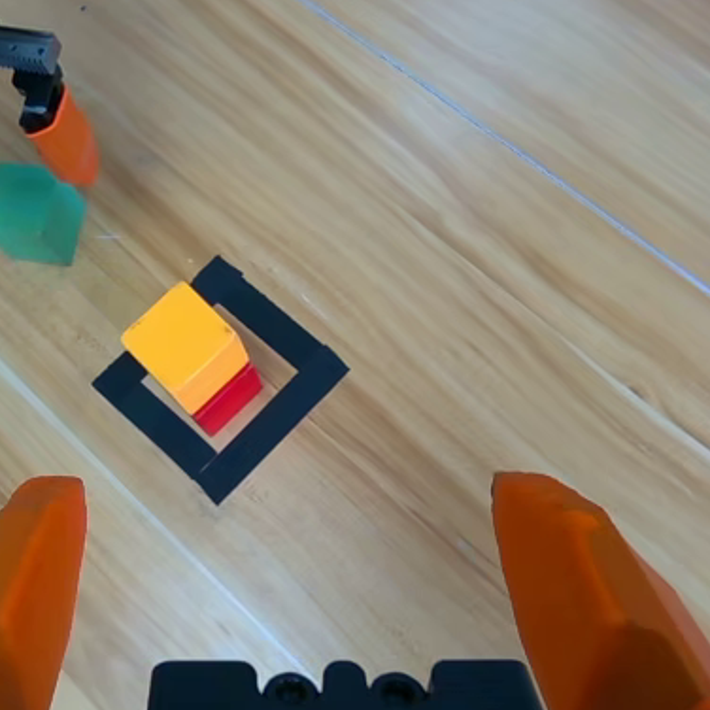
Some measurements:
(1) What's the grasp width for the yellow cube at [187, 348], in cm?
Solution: Somewhere near 4.7 centimeters.
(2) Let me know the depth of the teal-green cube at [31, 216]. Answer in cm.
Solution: About 39.7 centimeters.
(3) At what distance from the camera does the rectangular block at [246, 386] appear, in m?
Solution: Close to 0.378 meters.
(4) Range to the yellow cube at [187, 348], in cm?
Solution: Roughly 32.8 centimeters from the viewpoint.
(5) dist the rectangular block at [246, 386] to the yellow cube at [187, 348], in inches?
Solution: Estimated: 2.3 inches.
